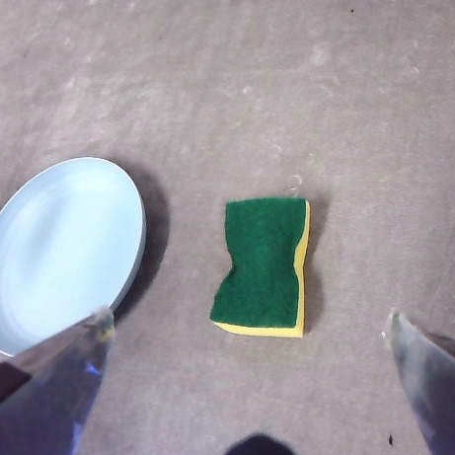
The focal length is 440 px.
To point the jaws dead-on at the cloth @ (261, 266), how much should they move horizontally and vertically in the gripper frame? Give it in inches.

Right by 0.3 in, down by 2.6 in

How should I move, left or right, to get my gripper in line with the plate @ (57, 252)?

Left

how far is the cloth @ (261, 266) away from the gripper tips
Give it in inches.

7.5 in

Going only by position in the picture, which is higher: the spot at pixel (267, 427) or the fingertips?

The fingertips

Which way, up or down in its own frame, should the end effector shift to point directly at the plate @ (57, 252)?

Down

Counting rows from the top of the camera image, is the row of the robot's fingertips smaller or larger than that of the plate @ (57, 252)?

Larger

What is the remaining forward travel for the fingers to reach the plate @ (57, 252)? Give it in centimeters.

29.0 cm

